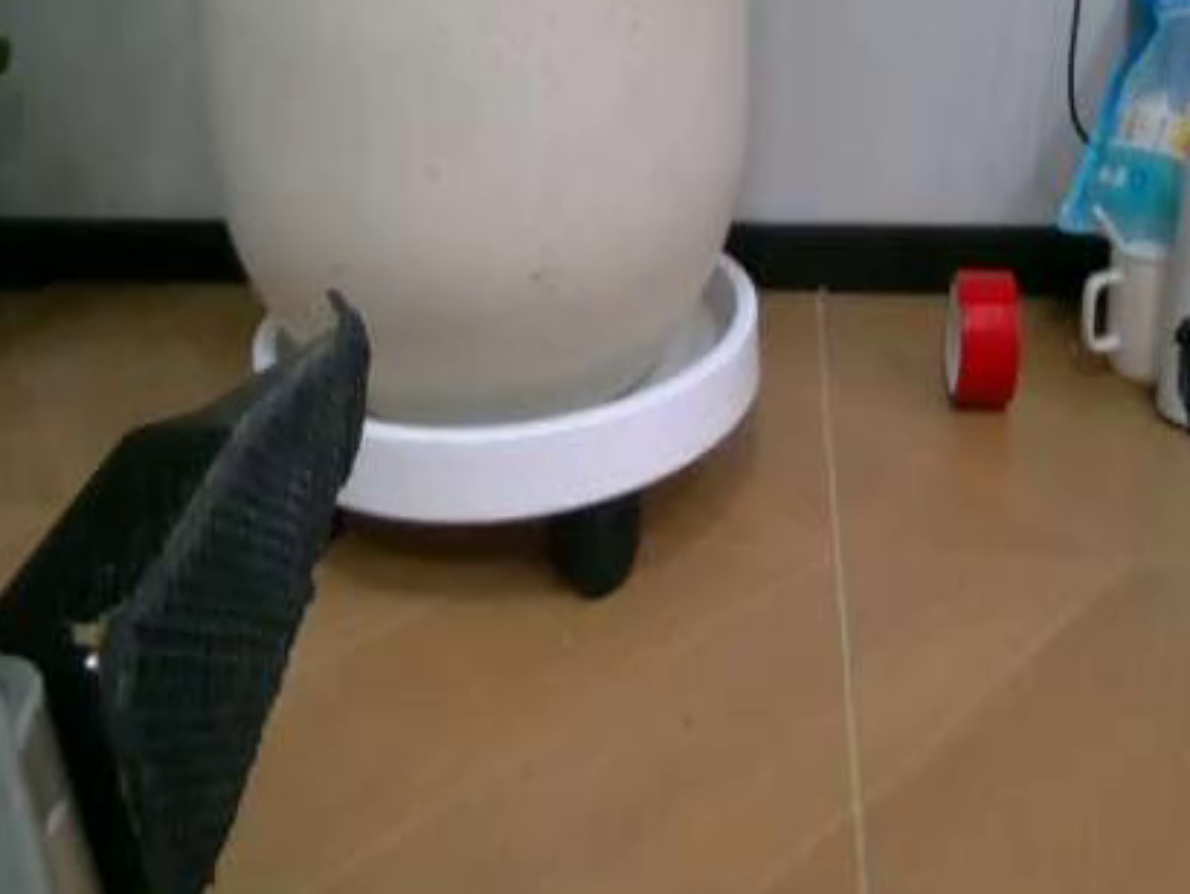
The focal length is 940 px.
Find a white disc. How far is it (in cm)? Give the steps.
Location: (579, 460)
Endpoints: (368, 515), (757, 338)
Apparent span = √((757 - 368)² + (515 - 338)²) = 427 px
Real span ≈ 29.0 cm
Depth = focal length × real span / apparent span = 940 × 29.0 / 427 = 63.8 cm
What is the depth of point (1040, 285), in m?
1.056
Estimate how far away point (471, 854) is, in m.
0.475
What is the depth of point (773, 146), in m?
1.048
